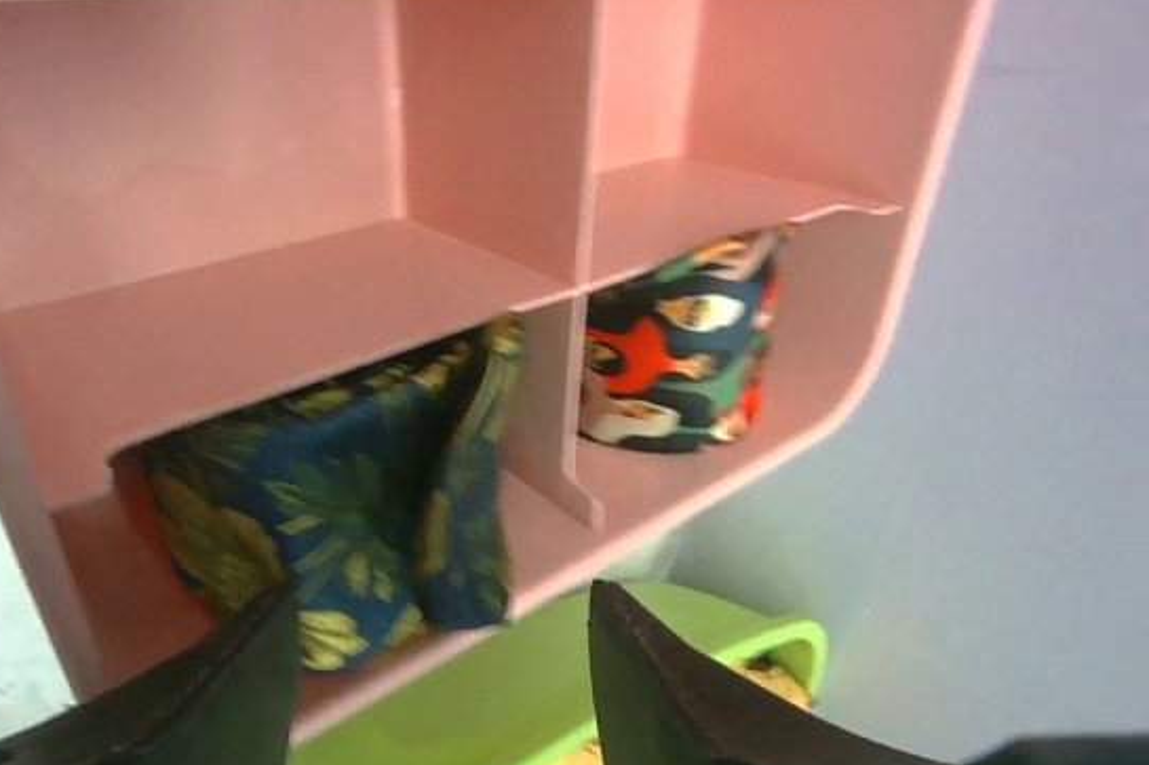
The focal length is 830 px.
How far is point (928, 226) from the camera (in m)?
0.28
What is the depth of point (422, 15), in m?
0.18
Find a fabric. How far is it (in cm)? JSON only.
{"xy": [344, 489], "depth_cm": 14.2}
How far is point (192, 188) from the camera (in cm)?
17.9
